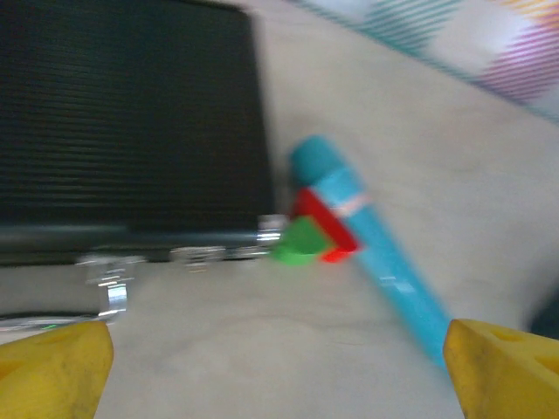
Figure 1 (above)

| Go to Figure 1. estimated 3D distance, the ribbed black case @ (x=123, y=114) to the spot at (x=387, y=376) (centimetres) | 25.9 |
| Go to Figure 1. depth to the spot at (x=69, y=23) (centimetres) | 22.5 |
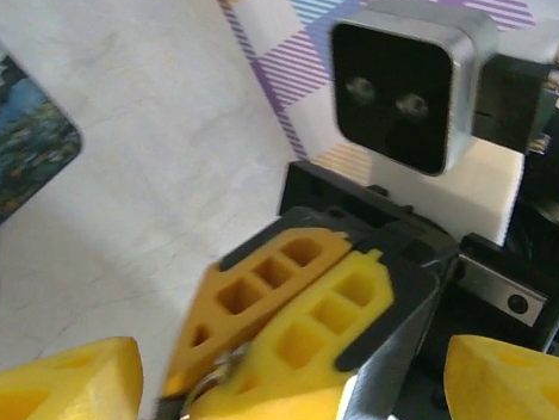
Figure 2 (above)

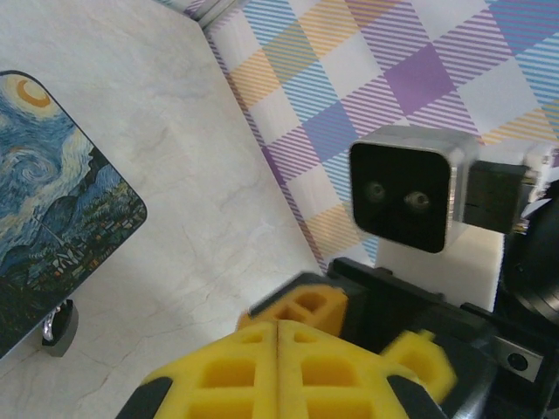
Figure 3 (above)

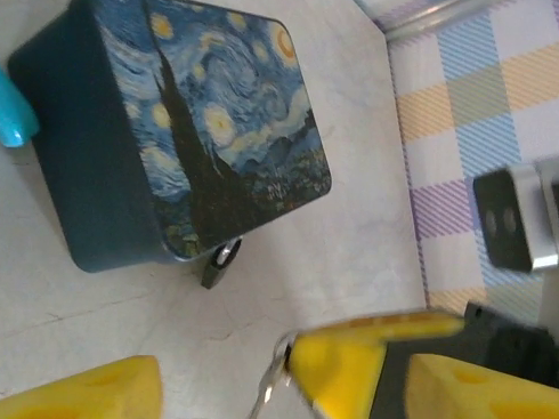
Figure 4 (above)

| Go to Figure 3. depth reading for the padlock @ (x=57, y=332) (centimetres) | 21.9 |
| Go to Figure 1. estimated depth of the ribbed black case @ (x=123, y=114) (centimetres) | 20.9 |
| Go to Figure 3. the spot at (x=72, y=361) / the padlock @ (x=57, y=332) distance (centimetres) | 4.1 |
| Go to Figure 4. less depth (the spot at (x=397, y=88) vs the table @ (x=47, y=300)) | table @ (x=47, y=300) |
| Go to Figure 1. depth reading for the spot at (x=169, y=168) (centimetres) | 20.3 |
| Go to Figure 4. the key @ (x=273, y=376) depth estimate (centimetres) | 17.0 |
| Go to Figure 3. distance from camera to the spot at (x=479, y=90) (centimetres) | 55.1 |
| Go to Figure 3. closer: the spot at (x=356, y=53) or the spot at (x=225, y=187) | spot at (x=225, y=187) |
